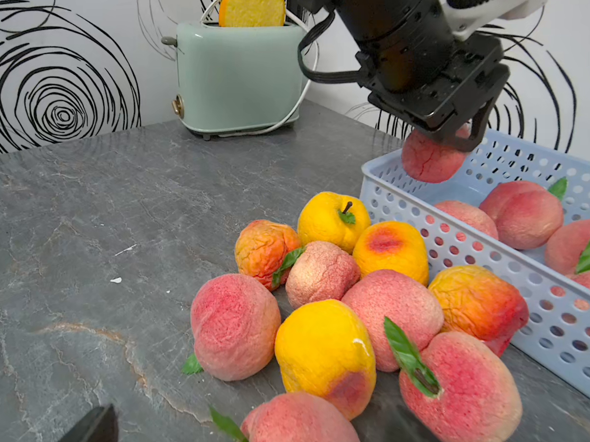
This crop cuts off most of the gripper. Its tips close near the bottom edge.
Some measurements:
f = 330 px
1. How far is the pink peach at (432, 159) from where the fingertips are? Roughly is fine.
Around 0.32 metres to the pink peach at (432, 159).
